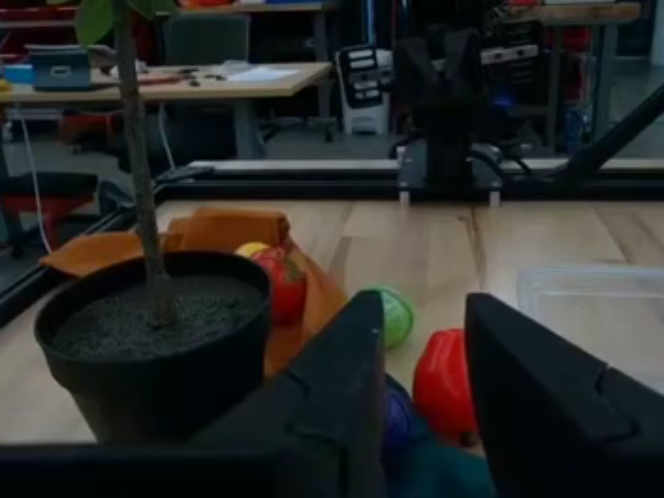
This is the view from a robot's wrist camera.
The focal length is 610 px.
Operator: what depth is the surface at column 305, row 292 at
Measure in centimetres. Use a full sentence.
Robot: The depth of the surface at column 305, row 292 is 46 cm.
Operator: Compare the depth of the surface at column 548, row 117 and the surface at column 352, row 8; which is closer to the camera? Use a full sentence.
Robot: Depth-wise, of the surface at column 548, row 117 and the surface at column 352, row 8, the nearer is the surface at column 548, row 117.
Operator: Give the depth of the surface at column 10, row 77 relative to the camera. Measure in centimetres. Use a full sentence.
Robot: The depth of the surface at column 10, row 77 is 265 cm.
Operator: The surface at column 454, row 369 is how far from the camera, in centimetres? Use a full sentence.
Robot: The distance between the lens and the surface at column 454, row 369 is 34 cm.
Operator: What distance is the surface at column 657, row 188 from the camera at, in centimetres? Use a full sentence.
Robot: The surface at column 657, row 188 has a depth from the camera of 70 cm.
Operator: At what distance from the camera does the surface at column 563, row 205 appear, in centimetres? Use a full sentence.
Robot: The surface at column 563, row 205 appears at a camera distance of 70 cm.
